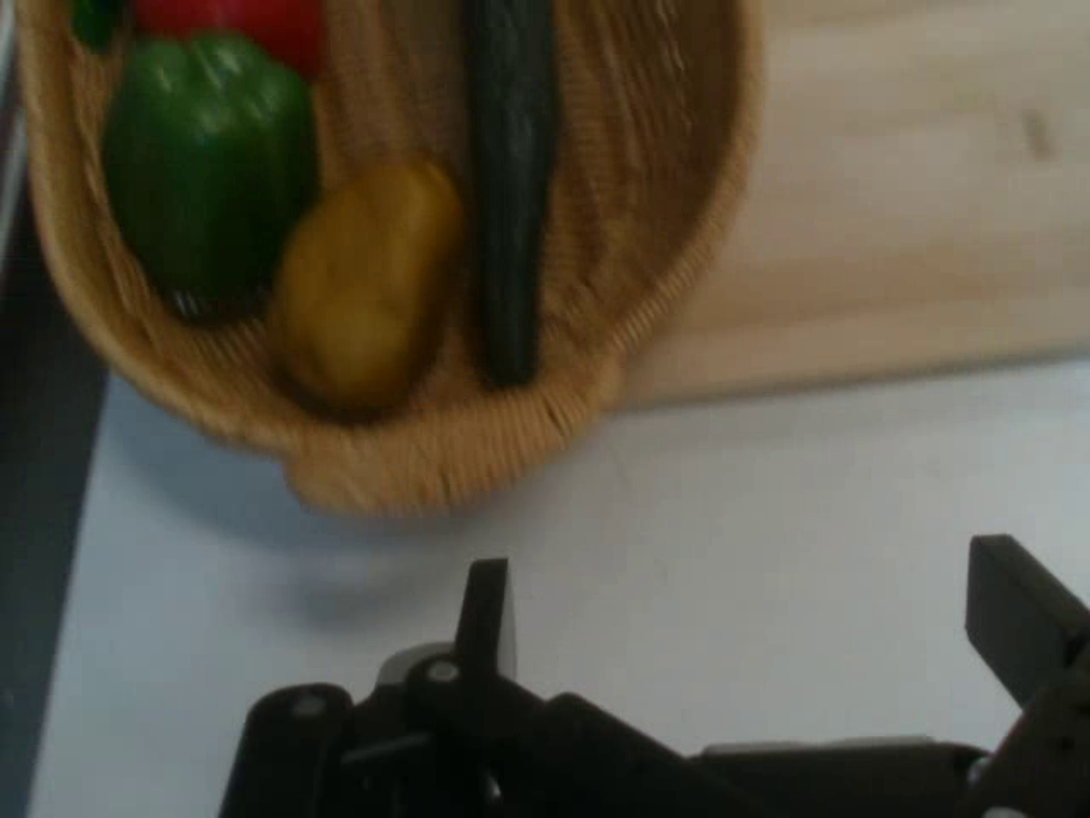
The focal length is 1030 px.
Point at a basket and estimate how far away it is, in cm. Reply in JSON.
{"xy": [659, 75], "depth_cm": 40.6}
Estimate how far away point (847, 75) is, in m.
0.45
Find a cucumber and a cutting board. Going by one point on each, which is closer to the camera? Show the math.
Cucumber: at (508, 33), depth ≈ 38.9 cm
Cutting board: at (910, 237), depth ≈ 42.8 cm
Comparison: 38.9 < 42.8
Answer: cucumber
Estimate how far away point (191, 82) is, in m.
0.36
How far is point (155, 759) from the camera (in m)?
0.38
